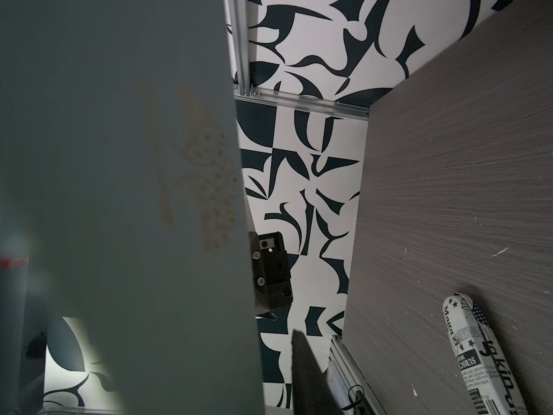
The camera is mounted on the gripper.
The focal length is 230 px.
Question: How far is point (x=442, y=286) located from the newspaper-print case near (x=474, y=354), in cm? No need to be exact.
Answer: 12 cm

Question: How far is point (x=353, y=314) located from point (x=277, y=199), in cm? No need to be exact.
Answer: 40 cm

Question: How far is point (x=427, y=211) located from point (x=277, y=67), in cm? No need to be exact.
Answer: 49 cm

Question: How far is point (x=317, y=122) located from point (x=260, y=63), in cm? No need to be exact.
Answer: 26 cm

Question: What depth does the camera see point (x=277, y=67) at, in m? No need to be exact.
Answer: 0.63 m

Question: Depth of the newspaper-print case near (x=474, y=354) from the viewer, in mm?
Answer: 289 mm

